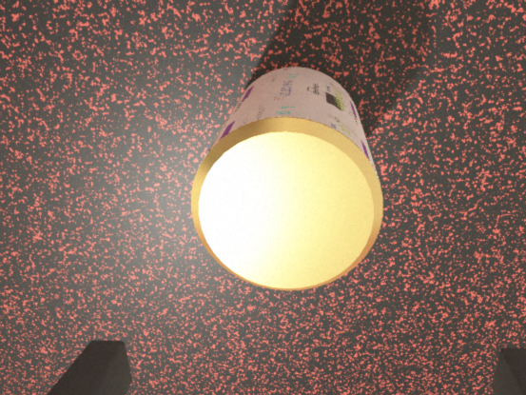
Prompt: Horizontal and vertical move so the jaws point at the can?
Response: left 0.9 cm; up 1.6 cm

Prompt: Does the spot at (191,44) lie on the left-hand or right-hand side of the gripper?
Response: left

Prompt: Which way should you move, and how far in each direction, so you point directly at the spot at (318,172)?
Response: right 0.2 cm; up 2.1 cm

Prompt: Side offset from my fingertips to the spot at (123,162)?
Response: left 11.6 cm

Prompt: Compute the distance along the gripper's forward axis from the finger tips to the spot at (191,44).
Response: 18.4 cm

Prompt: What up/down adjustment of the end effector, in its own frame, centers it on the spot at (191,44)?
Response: up 5.4 cm

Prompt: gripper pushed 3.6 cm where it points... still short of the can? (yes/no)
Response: yes

